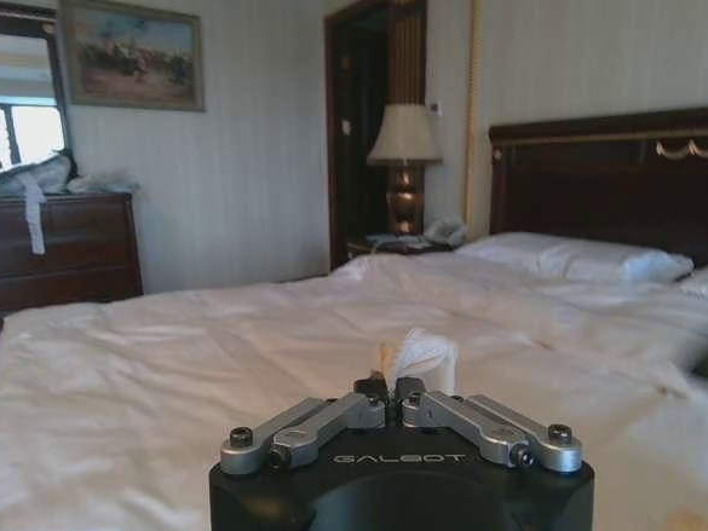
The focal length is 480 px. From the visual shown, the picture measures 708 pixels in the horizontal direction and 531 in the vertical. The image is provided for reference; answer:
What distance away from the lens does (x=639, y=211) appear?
1.880 metres

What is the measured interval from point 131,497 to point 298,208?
3.393m

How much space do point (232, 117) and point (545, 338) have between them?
300.1 centimetres

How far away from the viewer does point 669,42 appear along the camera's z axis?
176.1 centimetres

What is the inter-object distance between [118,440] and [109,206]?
91.02 inches

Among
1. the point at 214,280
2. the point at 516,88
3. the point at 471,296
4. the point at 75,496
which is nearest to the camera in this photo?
the point at 75,496

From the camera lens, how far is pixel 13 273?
2.491m

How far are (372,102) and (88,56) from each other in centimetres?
196.3

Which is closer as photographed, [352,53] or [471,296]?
[471,296]

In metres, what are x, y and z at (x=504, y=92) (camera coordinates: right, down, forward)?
(0.755, -0.869, 2.399)

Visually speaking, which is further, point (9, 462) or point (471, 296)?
point (471, 296)

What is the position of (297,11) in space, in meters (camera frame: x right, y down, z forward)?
(-0.426, -1.908, 3.613)

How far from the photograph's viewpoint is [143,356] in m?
1.049

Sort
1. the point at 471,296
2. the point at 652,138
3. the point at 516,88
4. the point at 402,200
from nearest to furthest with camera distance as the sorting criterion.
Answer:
the point at 471,296
the point at 652,138
the point at 516,88
the point at 402,200

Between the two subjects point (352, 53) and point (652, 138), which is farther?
point (352, 53)

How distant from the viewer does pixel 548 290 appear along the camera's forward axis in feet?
4.214

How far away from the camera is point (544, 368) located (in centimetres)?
93.7

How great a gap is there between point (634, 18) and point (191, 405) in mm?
2096

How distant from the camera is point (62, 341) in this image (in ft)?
3.666

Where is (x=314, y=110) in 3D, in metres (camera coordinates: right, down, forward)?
(-0.315, -1.230, 3.819)

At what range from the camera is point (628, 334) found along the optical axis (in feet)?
3.214

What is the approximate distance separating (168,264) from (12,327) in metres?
2.216

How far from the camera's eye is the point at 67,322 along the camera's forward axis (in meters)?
1.246
